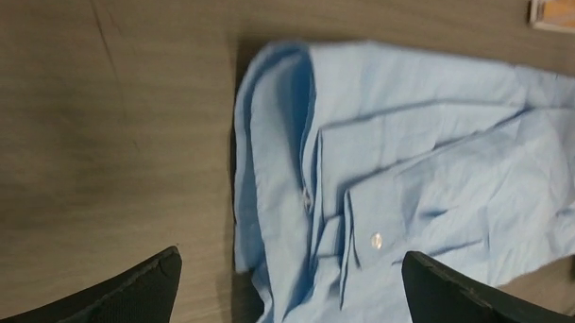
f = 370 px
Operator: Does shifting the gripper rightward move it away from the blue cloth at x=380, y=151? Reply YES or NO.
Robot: NO
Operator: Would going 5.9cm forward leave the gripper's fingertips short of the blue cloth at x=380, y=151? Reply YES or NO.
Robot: YES
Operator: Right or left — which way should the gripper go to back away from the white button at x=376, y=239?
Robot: left
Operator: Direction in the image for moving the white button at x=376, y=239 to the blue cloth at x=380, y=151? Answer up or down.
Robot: up
